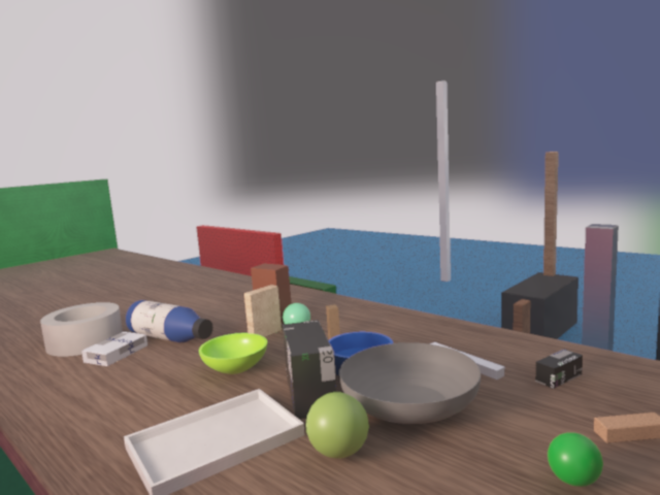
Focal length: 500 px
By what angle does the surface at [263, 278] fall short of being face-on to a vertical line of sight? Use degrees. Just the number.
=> 90
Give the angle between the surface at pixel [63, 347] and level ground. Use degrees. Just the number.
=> 90
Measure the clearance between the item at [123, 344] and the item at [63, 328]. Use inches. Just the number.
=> 0.6
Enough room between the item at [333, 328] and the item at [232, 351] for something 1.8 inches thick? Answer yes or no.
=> yes
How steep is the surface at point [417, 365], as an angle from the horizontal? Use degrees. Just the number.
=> 43
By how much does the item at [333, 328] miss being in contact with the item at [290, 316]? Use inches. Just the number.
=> 1.8
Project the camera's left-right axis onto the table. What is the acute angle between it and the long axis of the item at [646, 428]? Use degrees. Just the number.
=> 3
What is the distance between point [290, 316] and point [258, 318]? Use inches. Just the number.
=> 1.9
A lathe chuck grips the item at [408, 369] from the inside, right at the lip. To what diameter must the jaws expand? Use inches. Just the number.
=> 5.7
